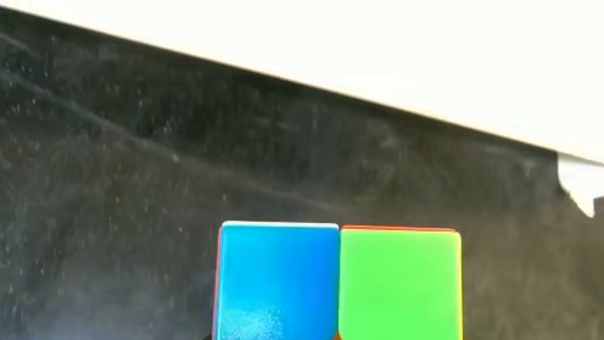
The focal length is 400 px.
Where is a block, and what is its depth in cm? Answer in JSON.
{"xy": [278, 257], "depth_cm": 8.0}
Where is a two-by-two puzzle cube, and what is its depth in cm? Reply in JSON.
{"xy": [323, 288], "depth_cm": 7.9}
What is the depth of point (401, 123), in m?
0.303
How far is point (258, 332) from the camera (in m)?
0.077
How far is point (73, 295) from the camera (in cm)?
21.8
